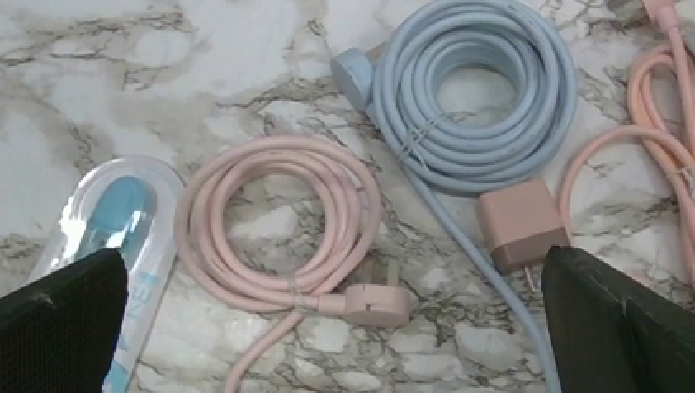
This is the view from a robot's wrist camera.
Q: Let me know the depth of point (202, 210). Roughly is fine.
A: That's 411 mm.
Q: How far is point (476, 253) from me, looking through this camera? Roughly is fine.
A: Roughly 413 mm from the viewpoint.
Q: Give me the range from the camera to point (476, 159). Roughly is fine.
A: About 399 mm from the camera.
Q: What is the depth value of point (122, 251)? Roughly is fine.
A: 409 mm, roughly.
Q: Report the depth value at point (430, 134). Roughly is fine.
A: Roughly 402 mm.
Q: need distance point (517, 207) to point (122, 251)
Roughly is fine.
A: Roughly 224 mm.
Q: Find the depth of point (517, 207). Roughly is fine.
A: I'd estimate 402 mm.
